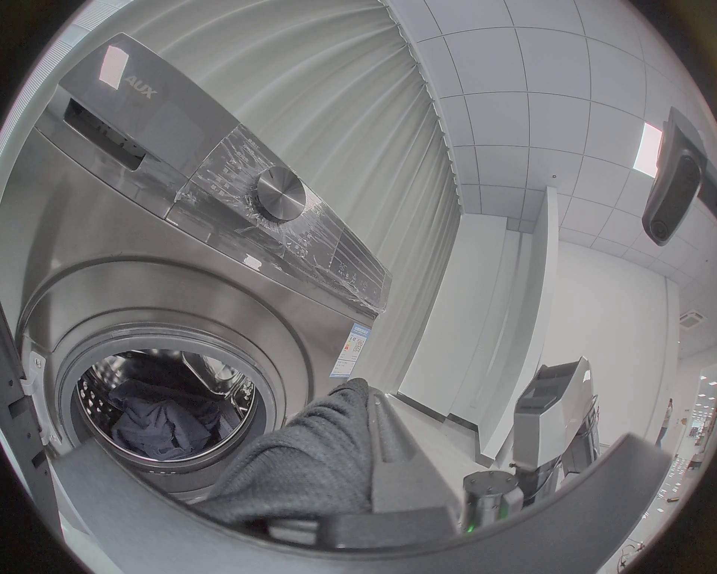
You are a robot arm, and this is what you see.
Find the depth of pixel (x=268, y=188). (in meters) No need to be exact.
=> 0.17 m
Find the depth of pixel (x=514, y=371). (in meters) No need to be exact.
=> 1.41 m
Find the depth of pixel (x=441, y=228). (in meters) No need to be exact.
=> 2.07 m
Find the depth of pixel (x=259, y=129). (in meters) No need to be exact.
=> 0.53 m
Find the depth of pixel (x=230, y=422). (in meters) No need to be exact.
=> 0.36 m
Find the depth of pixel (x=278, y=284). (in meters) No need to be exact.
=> 0.22 m
